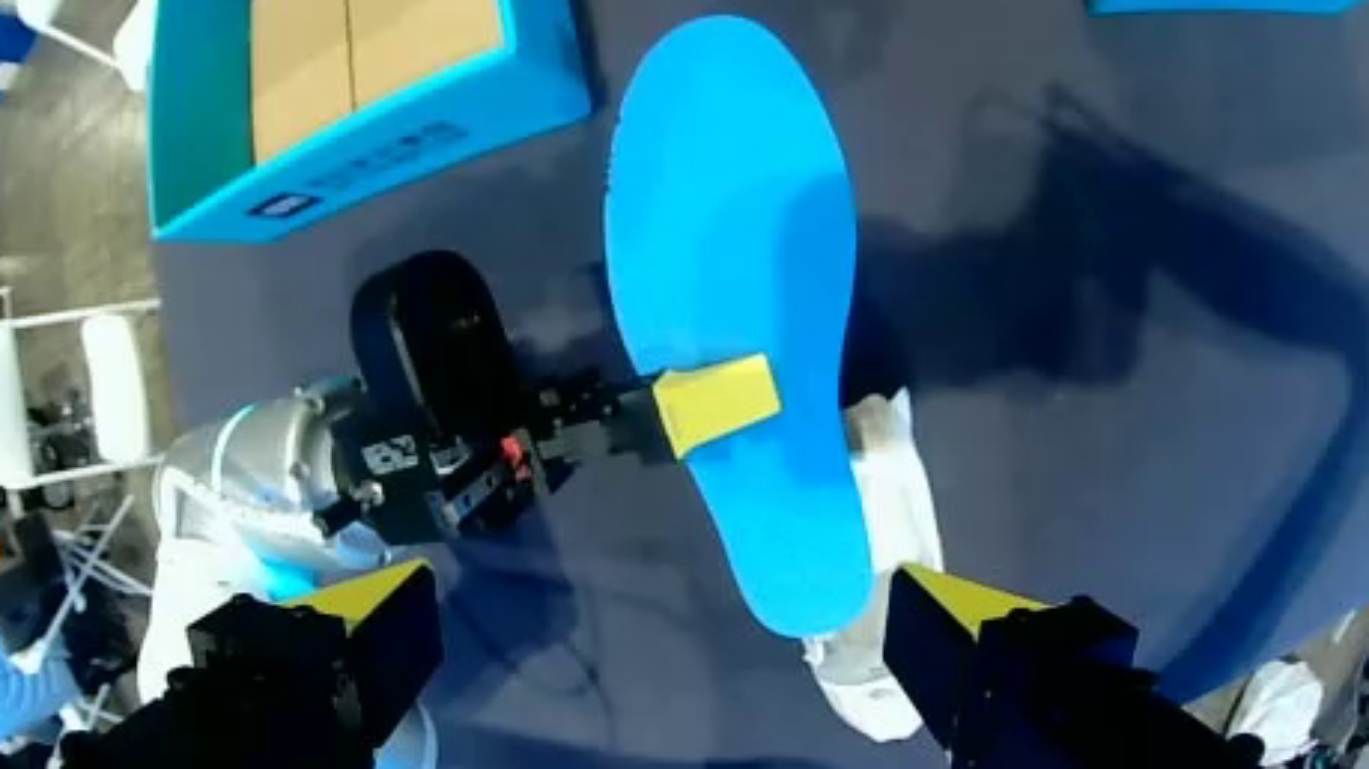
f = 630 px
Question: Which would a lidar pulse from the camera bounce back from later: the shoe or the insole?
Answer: the shoe

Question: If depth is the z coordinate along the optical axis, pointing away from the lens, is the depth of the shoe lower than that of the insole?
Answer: no

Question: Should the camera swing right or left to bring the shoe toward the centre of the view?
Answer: right

